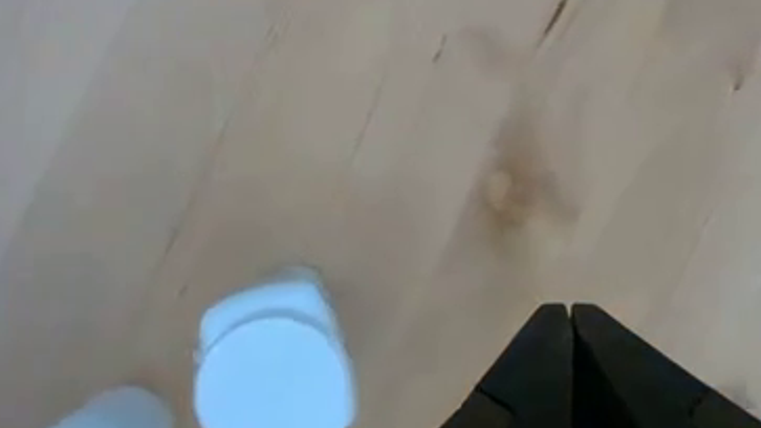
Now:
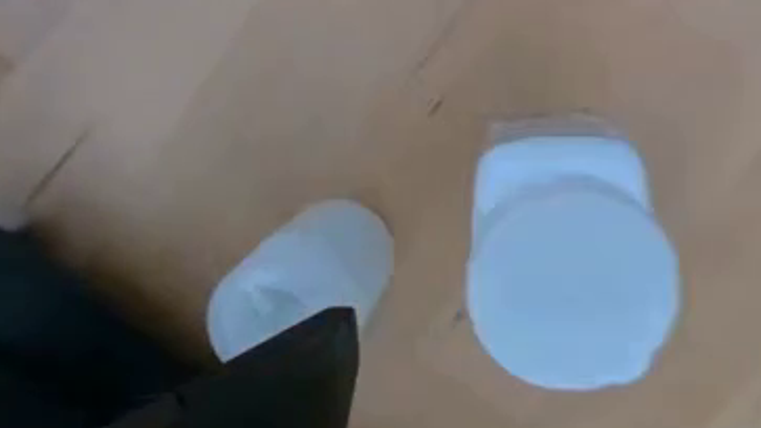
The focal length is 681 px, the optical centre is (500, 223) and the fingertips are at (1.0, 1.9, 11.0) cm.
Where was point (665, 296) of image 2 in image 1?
[344, 385]
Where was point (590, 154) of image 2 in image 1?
[274, 295]
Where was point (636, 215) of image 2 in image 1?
[306, 330]
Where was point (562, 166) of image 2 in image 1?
[257, 308]
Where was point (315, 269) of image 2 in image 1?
out of view
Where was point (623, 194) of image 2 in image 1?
[299, 317]
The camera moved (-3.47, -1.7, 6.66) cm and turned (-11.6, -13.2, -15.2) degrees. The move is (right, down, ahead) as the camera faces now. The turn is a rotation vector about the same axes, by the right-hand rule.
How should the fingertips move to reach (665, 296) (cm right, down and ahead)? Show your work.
Same point in image 1: (344, 385)
Lens distortion: small
Without the rotation = (344, 385) rotated by (11.6, 13.2, 15.2) degrees = (487, 219)
Shift in x = 487 − 665 = -178 px
Pixels from centre = 487 − 500 = -13 px
Depth = (focal length × move right − pixels from centre × move ahead) / shift = (681 × (-3.47) − (-13) × 6.66) / (-178) = (-2363.07 − (-86.58)) / (-178) = -2276.49 / (-178) = 12.8 cm
Right of the camera = (x − centre x) × depth / focal length = (665 − 500) × 12.8 / 681 = 3.1 cm
Down from the camera = (y − centre y) × depth / focal length = (296 − 223) × 12.8 / 681 = 1.4 cm
From the fingertips = (right, down, depth) − fingertips = (3.1, 1.4, 12.8) − (1.0, 1.9, 11.0) = (2.1, -0.5, 1.8) cm
Between the fingers? no
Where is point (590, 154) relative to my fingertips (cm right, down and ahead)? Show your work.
Same point in image 1: (274, 295)
Lens distortion: small
Without the rotation = (274, 295) rotated by (11.6, 13.2, 15.2) degrees = (444, 118)
Shift in x = 444 − 590 = -146 px
Pixels from centre = 444 − 500 = -56 px
Depth = (focal length × move right − pixels from centre × move ahead) / shift = (681 × (-3.47) − (-56) × 6.66) / (-146) = (-2363.07 − (-372.96)) / (-146) = -1990.11 / (-146) = 13.6 cm
Right of the camera = (x − centre x) × depth / focal length = (590 − 500) × 13.6 / 681 = 1.8 cm
Down from the camera = (y − centre y) × depth / focal length = (154 − 223) × 13.6 / 681 = -1.4 cm
From the fingertips = (right, down, depth) − fingertips = (1.8, -1.4, 13.6) − (1.0, 1.9, 11.0) = (0.8, -3.3, 2.6) cm
Between the fingers? no
